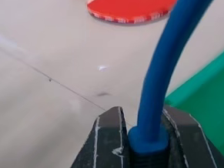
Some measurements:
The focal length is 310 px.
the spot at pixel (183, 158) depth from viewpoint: 2.6 inches
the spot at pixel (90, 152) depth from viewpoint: 2.8 inches
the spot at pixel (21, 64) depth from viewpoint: 17.1 inches
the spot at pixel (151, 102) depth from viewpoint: 2.8 inches
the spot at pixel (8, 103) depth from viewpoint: 14.4 inches
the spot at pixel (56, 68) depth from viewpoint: 15.7 inches
